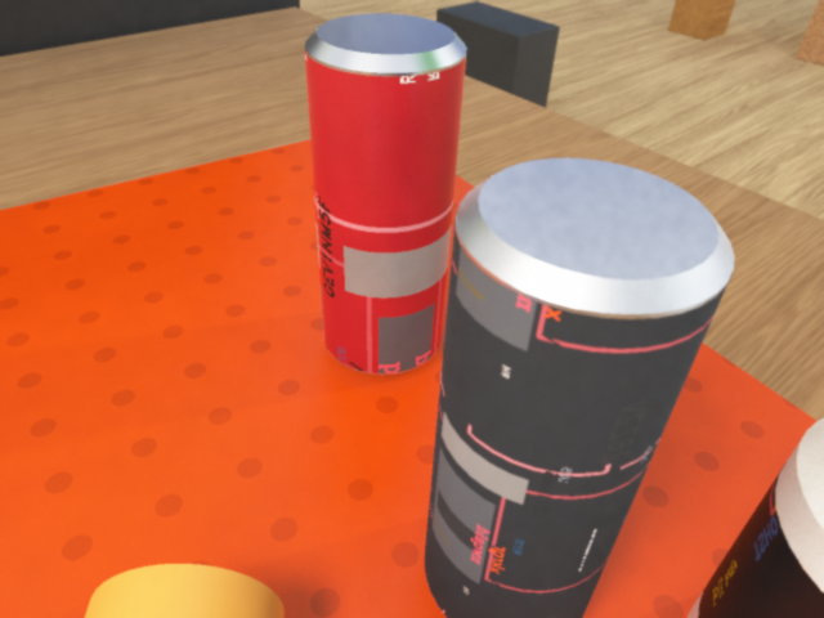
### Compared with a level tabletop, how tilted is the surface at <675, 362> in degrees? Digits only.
89

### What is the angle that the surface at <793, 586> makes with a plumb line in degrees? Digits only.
0

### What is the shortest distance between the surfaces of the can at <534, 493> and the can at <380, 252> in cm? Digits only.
6.6

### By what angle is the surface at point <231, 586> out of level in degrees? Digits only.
35

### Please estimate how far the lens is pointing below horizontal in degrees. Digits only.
39

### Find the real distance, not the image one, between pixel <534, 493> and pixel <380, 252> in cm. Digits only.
11.7

